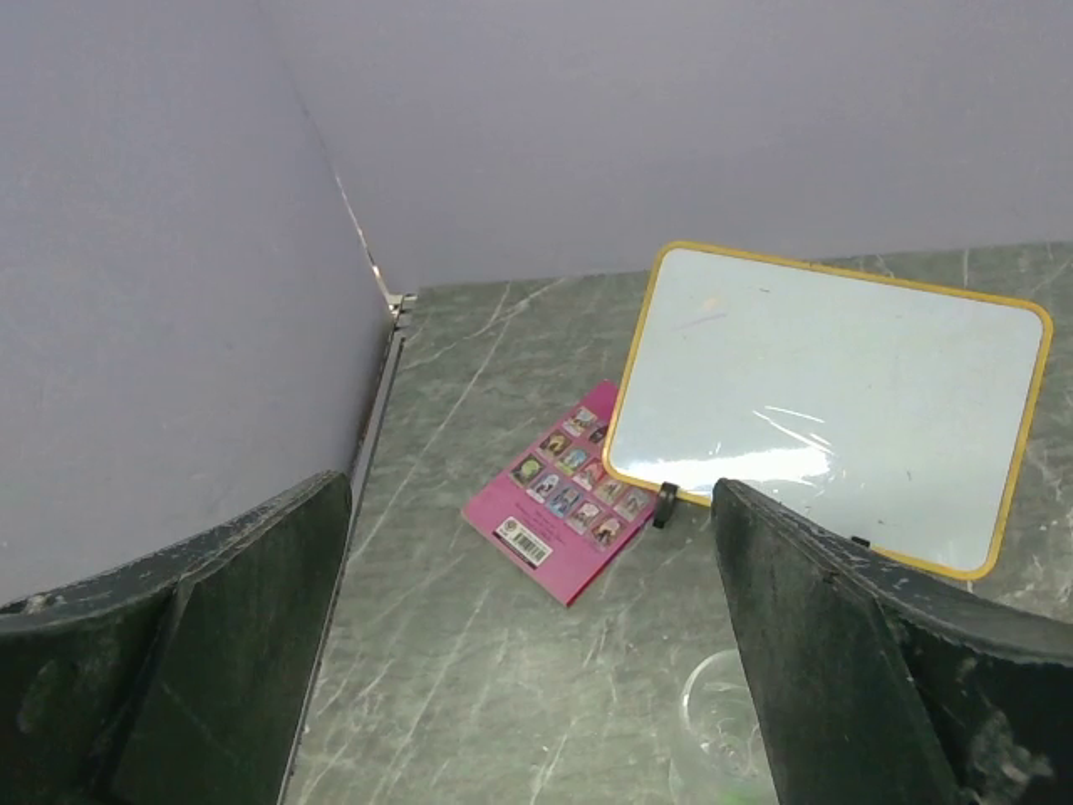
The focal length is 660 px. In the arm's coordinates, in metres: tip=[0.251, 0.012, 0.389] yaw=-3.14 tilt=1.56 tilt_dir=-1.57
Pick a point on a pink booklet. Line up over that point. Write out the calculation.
Pink booklet: pixel (554, 510)
Spot straight below the gripper: (615, 793)
Offset right in the picture ≈ -0.040 m
Offset up in the picture ≈ 0.217 m
Picture right, in the arm's axes = (cos(yaw), sin(yaw)) = (cos(-3.14), sin(-3.14)) = (-1.000, -0.002)
Picture up, in the arm's axes = (-sin(yaw), cos(yaw)) = (0.002, -1.000)
Move = offset right × picture right + offset up × picture up = -0.040 × (-1.000, -0.002) + 0.217 × (0.002, -1.000) = (0.040, -0.217) m
Target = tip + move = (0.251, 0.012) + (0.040, -0.217) = (0.291, -0.205) m
Distance to move = √(0.040² + (-0.217)²) = 0.221 m
Lined up before the move (within 0.02 m)? 0.221 ≥ 0.02, so no
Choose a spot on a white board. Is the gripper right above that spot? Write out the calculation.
White board: pixel (865, 398)
Spot straight below the gripper: (615, 793)
Offset right in the picture ≈ 0.213 m
Offset up in the picture ≈ 0.251 m
Picture right, in the arm's axes = (cos(yaw), sin(yaw)) = (cos(-3.14), sin(-3.14)) = (-1.000, -0.002)
Picture up, in the arm's axes = (-sin(yaw), cos(yaw)) = (0.002, -1.000)
Move = offset right × picture right + offset up × picture up = 0.213 × (-1.000, -0.002) + 0.251 × (0.002, -1.000) = (-0.212, -0.251) m
Target = tip + move = (0.251, 0.012) + (-0.212, -0.251) = (0.039, -0.239) m
Distance to move = √((-0.212)² + (-0.251)²) = 0.329 m
Lined up (within 0.02 m)? 0.329 ≥ 0.02, so no
